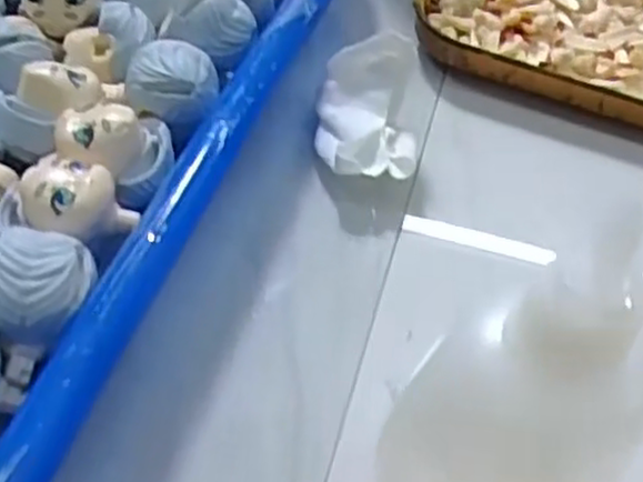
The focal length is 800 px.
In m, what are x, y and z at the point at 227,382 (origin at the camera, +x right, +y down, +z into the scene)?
(-0.021, 0.032, 0.181)

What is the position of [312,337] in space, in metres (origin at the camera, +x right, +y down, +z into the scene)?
(-0.002, 0.023, 0.193)

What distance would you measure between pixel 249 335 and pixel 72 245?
4.9 centimetres

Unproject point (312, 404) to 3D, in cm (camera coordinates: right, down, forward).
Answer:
(-0.2, 3.7, 18.2)

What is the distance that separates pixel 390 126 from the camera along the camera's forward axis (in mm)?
221

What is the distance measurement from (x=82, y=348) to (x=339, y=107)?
0.350 feet

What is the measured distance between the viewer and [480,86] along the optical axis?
0.254 m

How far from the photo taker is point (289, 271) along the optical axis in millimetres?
205

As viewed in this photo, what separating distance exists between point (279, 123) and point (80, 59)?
0.058 m

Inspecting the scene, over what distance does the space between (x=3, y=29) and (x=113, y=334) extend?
0.318ft

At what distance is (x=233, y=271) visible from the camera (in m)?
0.202

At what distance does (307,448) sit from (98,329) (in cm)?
5.2

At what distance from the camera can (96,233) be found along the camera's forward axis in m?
0.176

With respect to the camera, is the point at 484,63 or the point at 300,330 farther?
the point at 484,63

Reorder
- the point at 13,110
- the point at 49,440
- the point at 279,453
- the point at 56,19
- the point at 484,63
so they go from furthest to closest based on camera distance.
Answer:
the point at 484,63 → the point at 56,19 → the point at 13,110 → the point at 279,453 → the point at 49,440

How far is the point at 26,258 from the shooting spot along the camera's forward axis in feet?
0.514

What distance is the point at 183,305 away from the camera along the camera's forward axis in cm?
18.9

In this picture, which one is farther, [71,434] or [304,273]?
[304,273]

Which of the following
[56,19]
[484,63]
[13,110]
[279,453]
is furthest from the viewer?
[484,63]

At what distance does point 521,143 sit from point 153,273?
0.418 feet

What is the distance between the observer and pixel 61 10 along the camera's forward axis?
8.52 inches

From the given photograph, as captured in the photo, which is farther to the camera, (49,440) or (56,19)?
(56,19)

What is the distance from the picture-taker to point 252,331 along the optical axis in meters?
0.192
